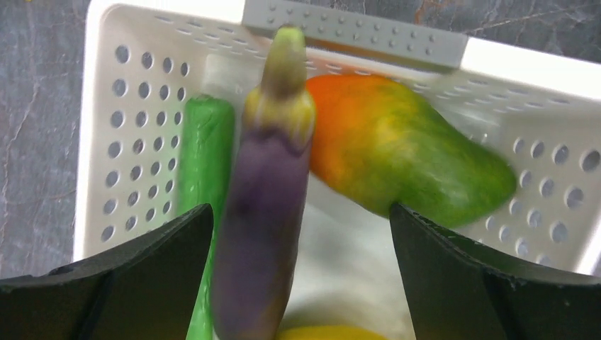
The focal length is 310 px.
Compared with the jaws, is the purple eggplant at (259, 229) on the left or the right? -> left
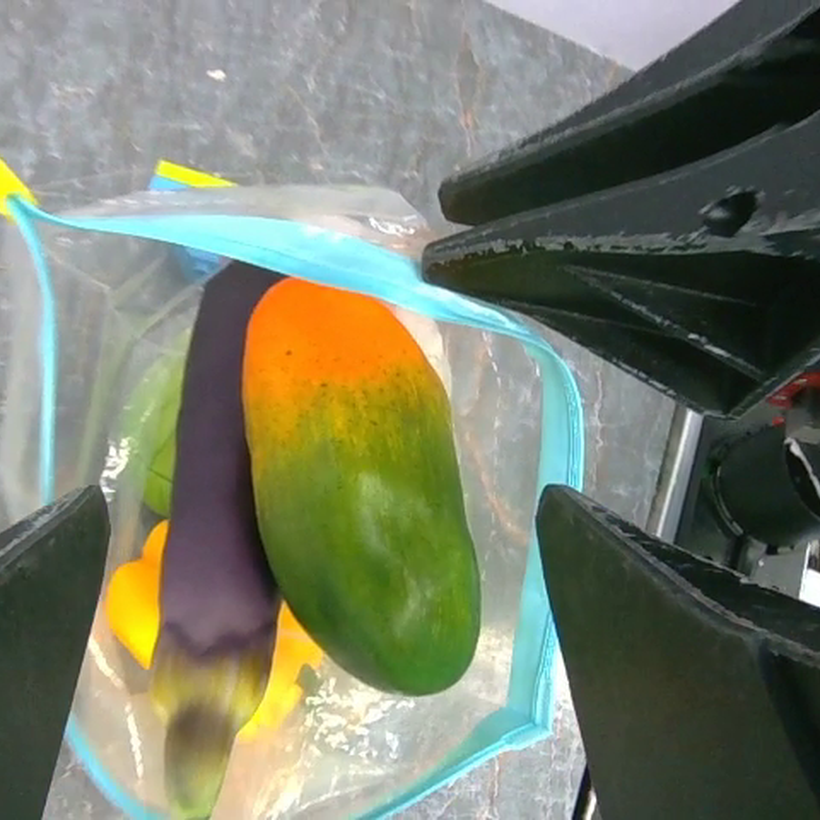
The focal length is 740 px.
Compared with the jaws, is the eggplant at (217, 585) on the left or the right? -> left
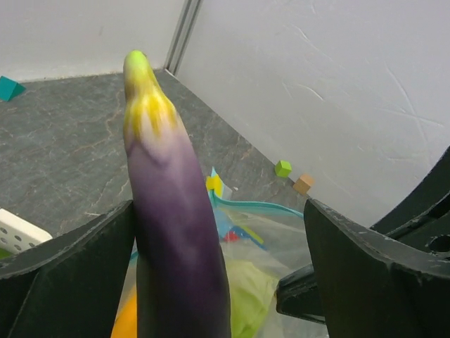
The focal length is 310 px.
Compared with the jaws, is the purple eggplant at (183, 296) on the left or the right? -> left
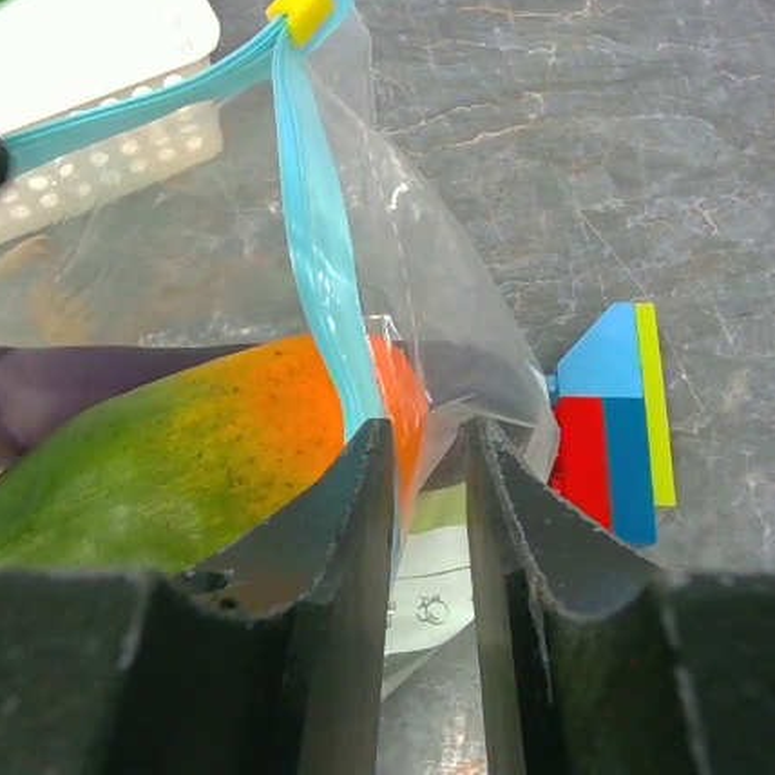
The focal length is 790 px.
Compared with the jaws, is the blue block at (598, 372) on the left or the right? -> right
